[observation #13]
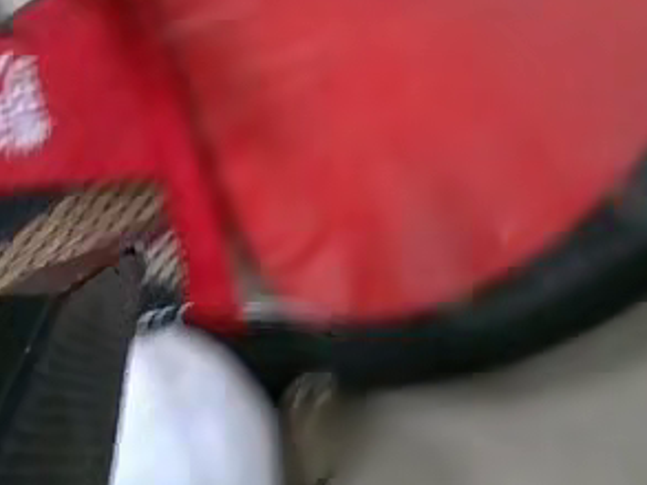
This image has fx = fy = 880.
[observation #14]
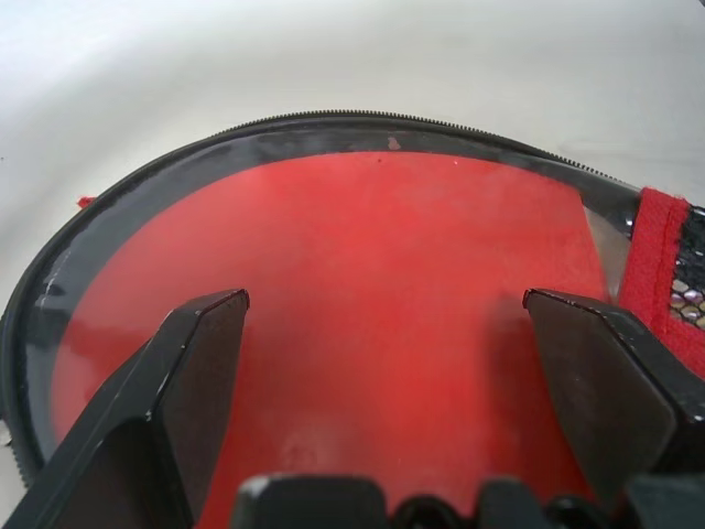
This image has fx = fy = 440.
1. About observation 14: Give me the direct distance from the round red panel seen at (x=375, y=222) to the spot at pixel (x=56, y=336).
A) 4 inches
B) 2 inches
A
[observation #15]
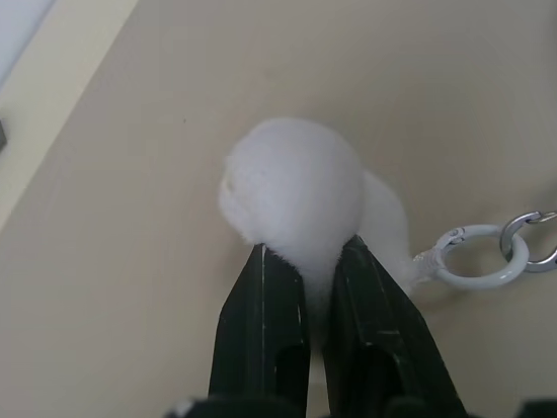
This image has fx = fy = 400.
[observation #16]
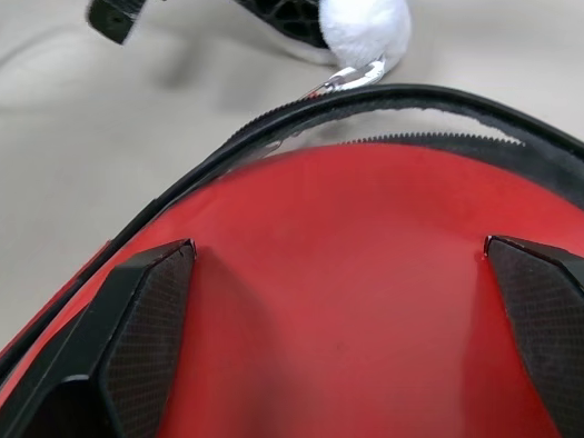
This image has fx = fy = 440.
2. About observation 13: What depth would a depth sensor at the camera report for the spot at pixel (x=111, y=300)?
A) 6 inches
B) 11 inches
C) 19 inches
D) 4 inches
D
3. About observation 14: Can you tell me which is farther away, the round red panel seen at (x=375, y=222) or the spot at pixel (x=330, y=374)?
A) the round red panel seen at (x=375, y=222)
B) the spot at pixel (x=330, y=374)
A
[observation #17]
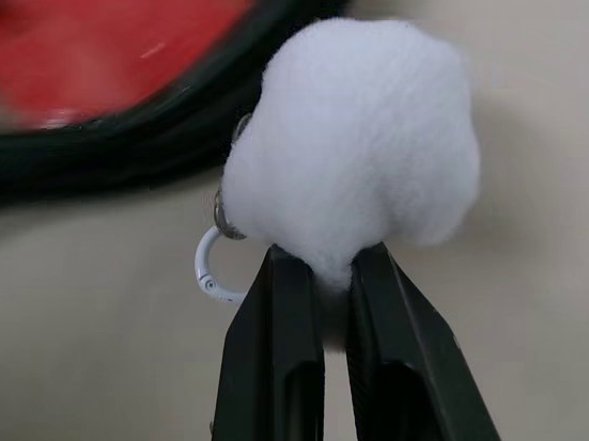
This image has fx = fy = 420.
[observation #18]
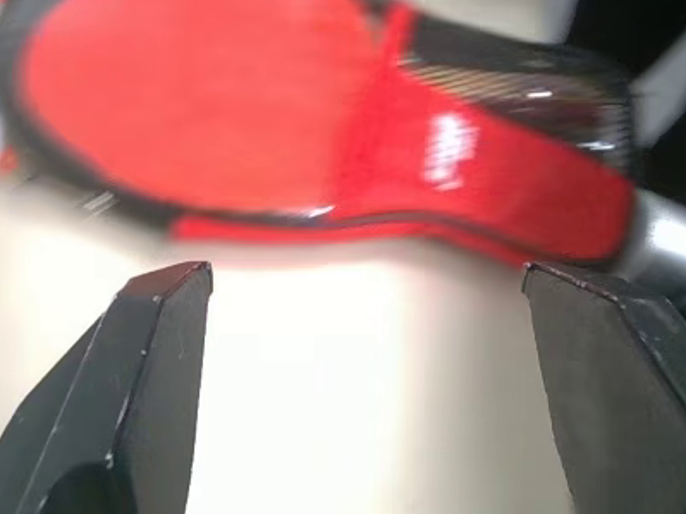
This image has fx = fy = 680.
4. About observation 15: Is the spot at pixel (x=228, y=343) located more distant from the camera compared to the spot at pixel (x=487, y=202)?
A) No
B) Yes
A
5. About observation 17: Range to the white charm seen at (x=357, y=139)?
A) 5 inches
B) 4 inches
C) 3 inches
C
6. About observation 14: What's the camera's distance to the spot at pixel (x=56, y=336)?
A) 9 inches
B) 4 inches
B
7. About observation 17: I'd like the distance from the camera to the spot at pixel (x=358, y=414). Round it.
3 inches.
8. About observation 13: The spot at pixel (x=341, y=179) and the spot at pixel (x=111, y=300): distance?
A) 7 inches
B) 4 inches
B
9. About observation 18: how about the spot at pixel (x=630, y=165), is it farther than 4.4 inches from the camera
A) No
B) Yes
B
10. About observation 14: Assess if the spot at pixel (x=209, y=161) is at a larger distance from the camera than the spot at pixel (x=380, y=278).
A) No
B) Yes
B
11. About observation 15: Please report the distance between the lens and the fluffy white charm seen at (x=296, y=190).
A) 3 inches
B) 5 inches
A
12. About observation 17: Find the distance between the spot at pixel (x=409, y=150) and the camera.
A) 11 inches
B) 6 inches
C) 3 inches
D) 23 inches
C
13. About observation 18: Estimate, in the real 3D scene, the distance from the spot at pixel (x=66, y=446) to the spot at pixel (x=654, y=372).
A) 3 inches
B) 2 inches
B
